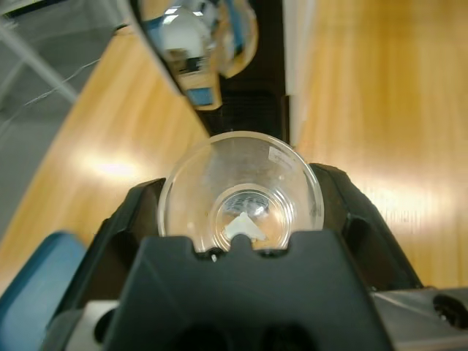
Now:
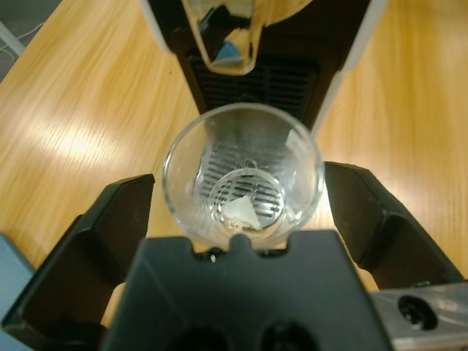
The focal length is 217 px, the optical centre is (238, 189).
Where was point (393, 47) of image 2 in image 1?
[369, 57]
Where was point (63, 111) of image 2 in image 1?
[110, 142]
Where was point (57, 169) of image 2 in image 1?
[108, 185]
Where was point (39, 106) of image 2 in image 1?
[92, 140]
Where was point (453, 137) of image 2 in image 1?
[425, 127]
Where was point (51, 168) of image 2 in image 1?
[103, 185]
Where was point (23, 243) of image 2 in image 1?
[86, 240]
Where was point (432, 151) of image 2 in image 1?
[404, 142]
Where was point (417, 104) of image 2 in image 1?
[390, 103]
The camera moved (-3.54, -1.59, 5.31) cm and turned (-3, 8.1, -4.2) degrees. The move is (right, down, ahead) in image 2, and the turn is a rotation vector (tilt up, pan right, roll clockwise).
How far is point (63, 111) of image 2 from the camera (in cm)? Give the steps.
Same point in image 1: (110, 142)
Lens distortion: small
Without the rotation = (110, 142) rotated by (3, -8.1, 4.2) degrees = (67, 113)
Shift in x = 67 - 63 = 4 px, too small to triangulate
Depth ≈ 25.7 cm
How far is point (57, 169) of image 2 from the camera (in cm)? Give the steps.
Same point in image 1: (108, 185)
Lens distortion: small
Without the rotation = (108, 185) rotated by (3, -8.1, 4.2) degrees = (63, 161)
Shift in y = 161 - 169 = -8 px, too small to triangulate
Depth ≈ 23.2 cm
